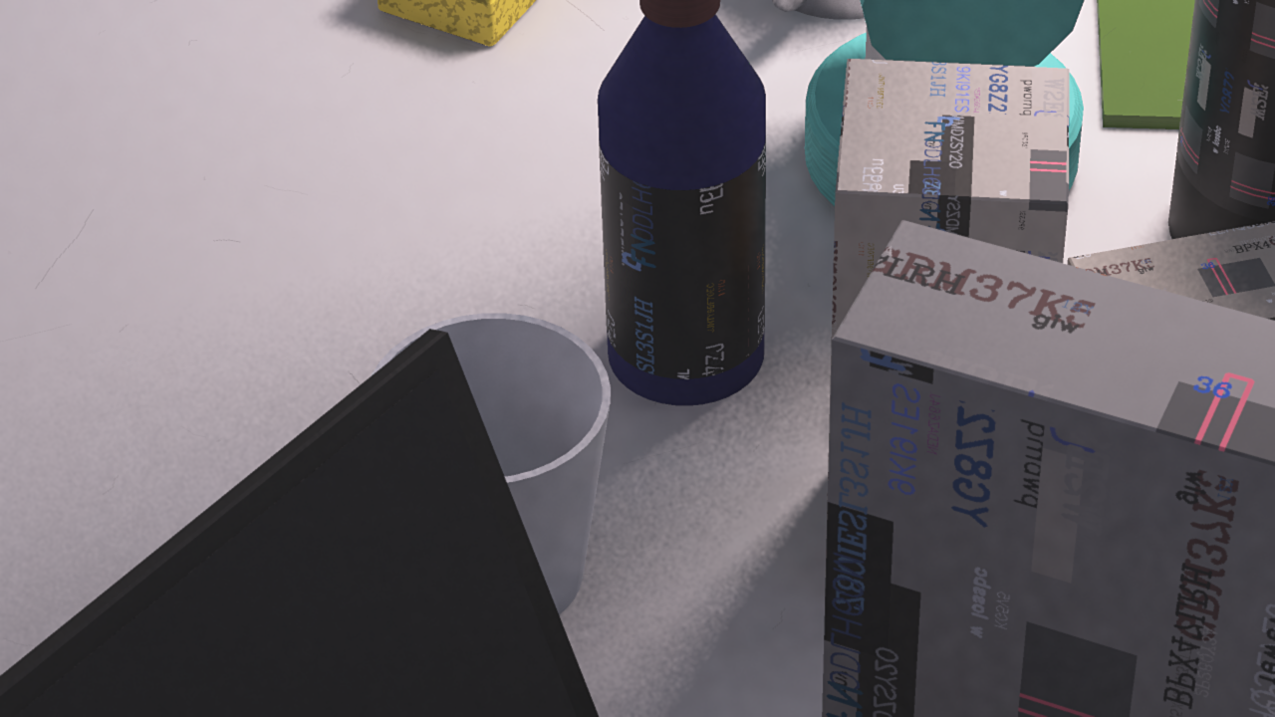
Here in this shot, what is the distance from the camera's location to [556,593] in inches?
46.16

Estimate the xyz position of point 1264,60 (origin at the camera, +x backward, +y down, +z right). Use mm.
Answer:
(-1226, -116, 244)

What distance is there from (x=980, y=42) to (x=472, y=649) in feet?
1.27

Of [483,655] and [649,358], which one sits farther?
[649,358]

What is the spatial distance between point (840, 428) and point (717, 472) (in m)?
0.35

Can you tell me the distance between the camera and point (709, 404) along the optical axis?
4.155 feet

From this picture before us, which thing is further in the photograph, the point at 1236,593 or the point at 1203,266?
the point at 1203,266

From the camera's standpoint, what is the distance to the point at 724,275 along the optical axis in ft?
4.01

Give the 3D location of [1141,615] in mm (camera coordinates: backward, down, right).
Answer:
(-888, 73, 142)

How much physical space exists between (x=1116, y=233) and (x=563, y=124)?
0.817 feet

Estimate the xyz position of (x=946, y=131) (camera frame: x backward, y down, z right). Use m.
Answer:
(-1.069, -0.077, 0.105)

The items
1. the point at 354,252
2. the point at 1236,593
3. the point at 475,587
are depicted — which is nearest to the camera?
the point at 1236,593

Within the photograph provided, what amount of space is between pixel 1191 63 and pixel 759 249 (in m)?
0.20

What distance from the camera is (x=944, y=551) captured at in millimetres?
905

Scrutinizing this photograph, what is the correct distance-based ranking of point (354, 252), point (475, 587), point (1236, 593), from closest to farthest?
point (1236, 593) < point (475, 587) < point (354, 252)

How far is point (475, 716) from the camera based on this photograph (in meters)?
1.02

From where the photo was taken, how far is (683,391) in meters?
1.26

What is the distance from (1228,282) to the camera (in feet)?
3.97

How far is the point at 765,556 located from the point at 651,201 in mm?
142

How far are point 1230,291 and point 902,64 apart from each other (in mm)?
190

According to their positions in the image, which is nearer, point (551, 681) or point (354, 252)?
point (551, 681)

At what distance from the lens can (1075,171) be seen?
4.438ft

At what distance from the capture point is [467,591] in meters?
1.01
